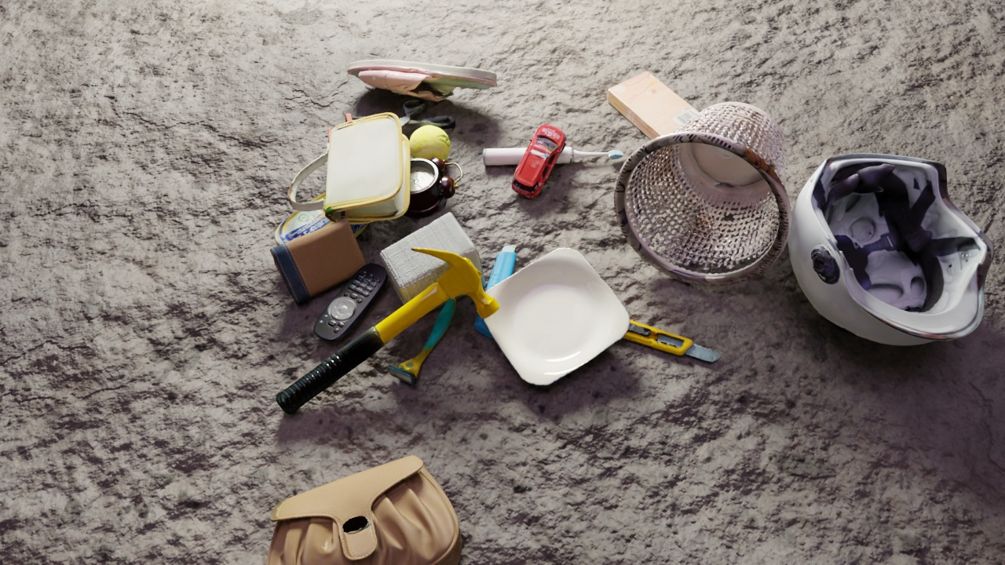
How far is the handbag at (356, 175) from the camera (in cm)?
105.9
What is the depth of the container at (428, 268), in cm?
98.8
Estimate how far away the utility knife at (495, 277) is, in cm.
100.2
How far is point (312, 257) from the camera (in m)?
0.996
